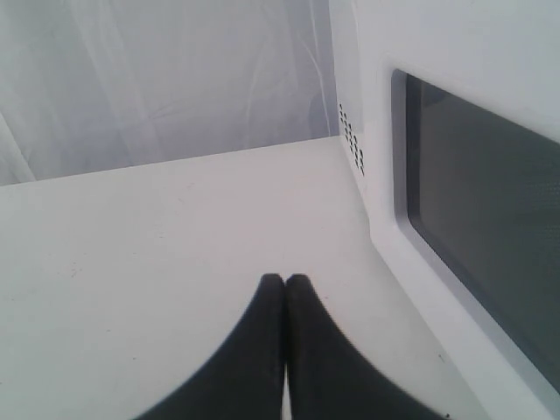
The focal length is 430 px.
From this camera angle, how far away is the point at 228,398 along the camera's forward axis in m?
0.064

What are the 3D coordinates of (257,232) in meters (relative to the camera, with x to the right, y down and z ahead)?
(-0.022, 0.044, 0.456)

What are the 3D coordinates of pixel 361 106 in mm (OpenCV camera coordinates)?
(68, -68, 350)

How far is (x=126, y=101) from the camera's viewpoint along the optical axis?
25.43 inches

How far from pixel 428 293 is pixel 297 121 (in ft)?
1.350

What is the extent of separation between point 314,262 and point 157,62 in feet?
1.245

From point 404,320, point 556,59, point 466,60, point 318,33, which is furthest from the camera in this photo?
point 318,33

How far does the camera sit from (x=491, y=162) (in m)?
0.195

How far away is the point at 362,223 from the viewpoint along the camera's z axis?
1.437ft

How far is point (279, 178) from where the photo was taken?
54.8cm

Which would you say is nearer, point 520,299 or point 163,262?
point 520,299

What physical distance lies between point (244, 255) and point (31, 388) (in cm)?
20.6

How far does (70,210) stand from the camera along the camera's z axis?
1.871 ft

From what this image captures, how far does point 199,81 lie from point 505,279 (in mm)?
508

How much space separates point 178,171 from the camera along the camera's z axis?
2.009 feet

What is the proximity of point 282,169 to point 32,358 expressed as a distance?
0.338 metres

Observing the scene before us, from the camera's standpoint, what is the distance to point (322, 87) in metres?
0.626

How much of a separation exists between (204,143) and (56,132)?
229 millimetres

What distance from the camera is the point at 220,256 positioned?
0.432 metres

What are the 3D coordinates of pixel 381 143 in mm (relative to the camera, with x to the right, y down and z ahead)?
(70, -32, 293)

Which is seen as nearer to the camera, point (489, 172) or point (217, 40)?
point (489, 172)

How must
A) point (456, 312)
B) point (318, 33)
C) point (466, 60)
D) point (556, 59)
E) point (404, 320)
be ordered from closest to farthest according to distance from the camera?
point (556, 59) < point (466, 60) < point (456, 312) < point (404, 320) < point (318, 33)

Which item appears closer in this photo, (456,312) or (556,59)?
(556,59)
